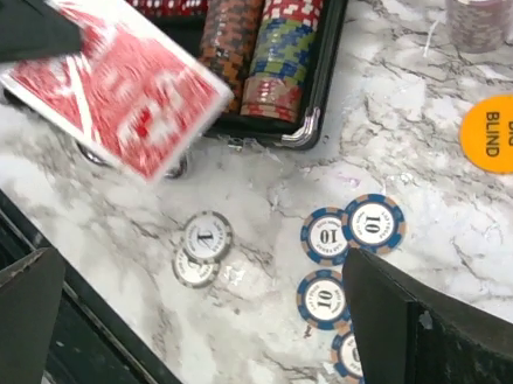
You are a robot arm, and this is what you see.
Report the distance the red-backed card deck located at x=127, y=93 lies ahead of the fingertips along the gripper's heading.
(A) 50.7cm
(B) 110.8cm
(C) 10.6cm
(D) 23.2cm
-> C
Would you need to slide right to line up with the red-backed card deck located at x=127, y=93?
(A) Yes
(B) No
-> B
